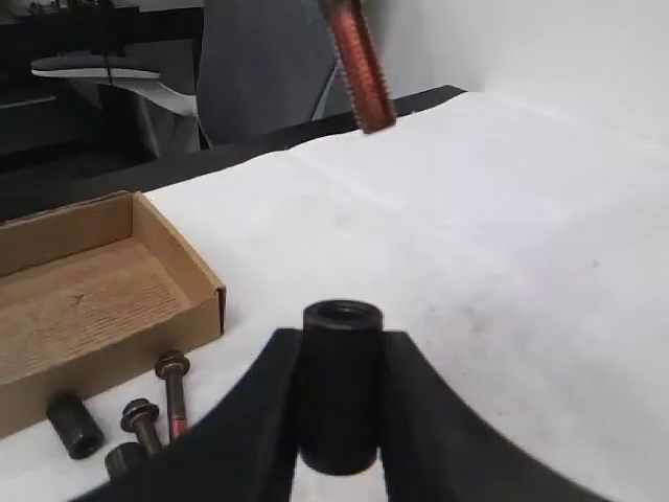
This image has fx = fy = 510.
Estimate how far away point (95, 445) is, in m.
0.27
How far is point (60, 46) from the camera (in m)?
1.11
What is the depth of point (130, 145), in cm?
212.0
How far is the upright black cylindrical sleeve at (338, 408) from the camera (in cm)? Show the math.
Physical span ≈ 3.6 cm
Opposite edges: (337, 475), (342, 300)
Span in pixels = √((342 - 337)² + (475 - 300)²) = 175 px
Distance = focal length · physical span / span in pixels = 510 · 3.6 / 175 = 10.5 cm
